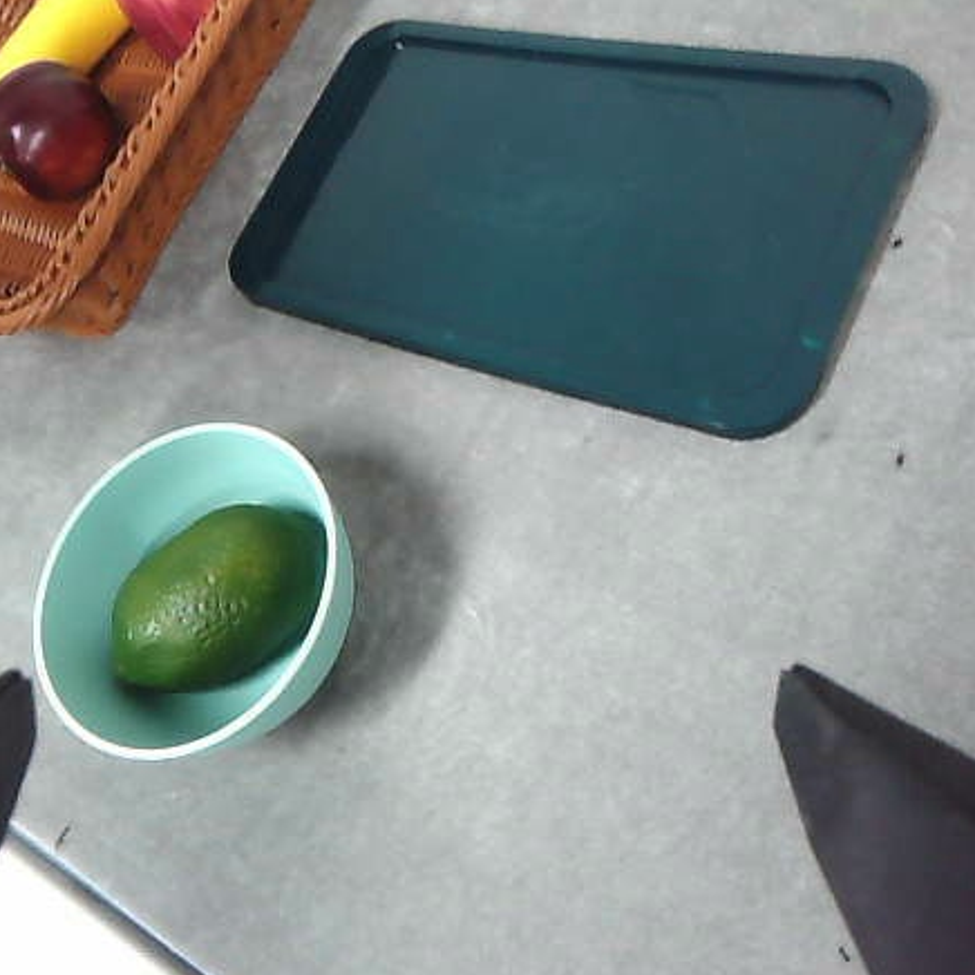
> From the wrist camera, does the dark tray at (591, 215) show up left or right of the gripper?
Looks like right.
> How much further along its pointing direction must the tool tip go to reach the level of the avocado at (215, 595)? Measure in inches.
Still 8.1 inches.
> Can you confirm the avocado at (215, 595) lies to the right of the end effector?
nope
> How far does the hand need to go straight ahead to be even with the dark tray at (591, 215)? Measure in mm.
The dark tray at (591, 215): 313 millimeters.
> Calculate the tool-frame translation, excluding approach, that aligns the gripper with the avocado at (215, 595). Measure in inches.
Shift 2.6 inches to the left and 3.9 inches down.
